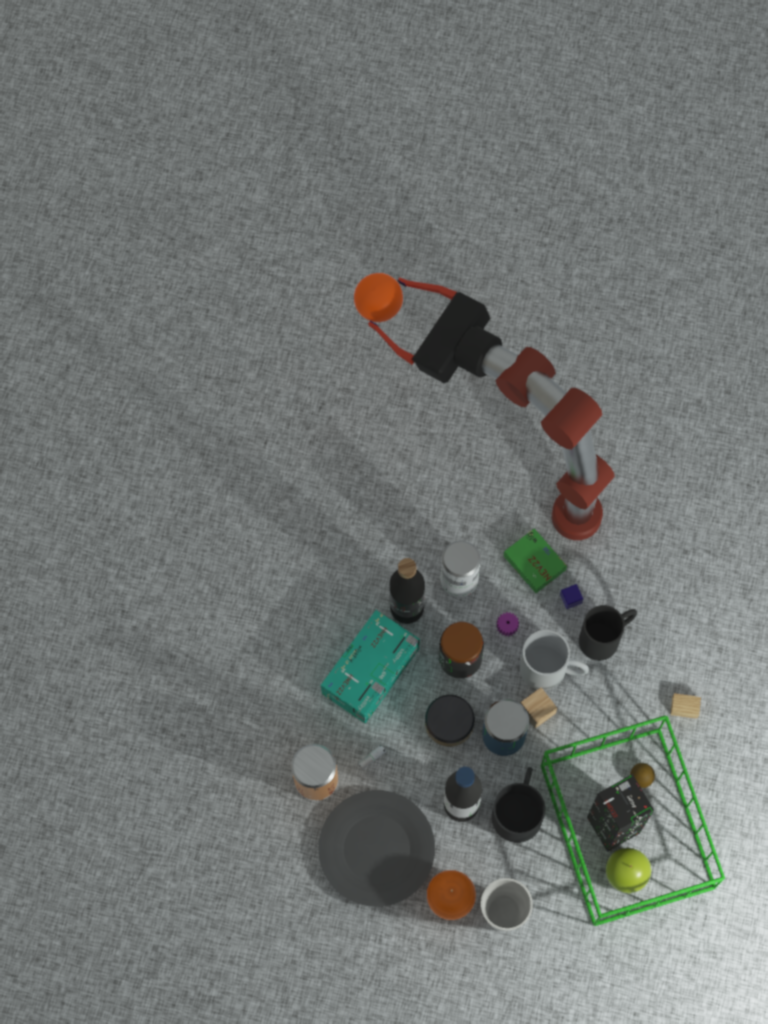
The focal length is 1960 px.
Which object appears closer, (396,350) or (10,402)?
(396,350)

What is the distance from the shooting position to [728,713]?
11.012 feet

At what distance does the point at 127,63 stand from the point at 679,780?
68.17 inches

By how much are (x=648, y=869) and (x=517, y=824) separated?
0.761ft

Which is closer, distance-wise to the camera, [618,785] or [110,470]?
[618,785]

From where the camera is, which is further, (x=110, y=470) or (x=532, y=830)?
(x=110, y=470)

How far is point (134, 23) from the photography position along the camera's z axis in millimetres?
3834

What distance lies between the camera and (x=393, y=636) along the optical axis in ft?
10.968

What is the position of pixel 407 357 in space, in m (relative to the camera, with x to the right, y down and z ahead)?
(0.039, -0.257, 3.260)

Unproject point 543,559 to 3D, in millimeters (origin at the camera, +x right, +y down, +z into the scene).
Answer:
(279, 83, 3424)

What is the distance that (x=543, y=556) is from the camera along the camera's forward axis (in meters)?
3.426

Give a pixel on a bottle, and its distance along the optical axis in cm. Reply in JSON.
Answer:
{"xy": [407, 592], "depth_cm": 326.9}

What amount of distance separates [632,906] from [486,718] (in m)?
0.384

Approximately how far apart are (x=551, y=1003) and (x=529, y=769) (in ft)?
1.248

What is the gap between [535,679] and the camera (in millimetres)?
3320

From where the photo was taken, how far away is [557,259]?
3.651 metres

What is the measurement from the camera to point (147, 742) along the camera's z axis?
3351 millimetres

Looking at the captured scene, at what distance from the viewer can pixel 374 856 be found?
10.751ft

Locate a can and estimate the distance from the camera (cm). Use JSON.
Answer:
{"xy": [505, 727], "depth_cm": 324.0}
